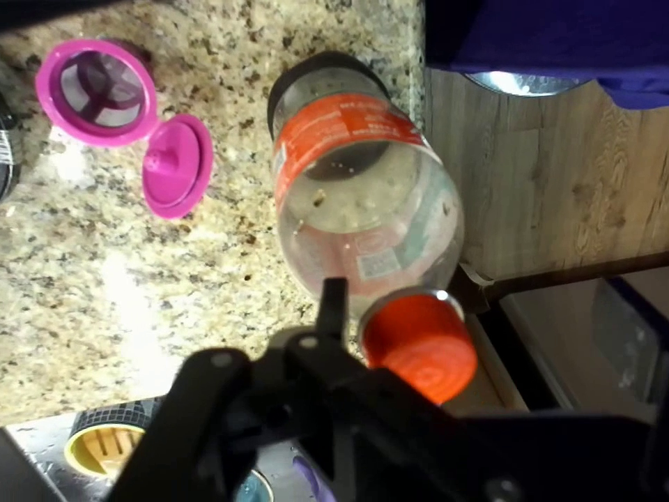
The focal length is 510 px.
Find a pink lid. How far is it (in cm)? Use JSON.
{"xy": [178, 162], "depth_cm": 24.9}
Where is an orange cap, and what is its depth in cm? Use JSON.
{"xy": [416, 339], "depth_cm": 14.5}
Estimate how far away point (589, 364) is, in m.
1.429
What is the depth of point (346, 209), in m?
0.192
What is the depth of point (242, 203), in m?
0.350
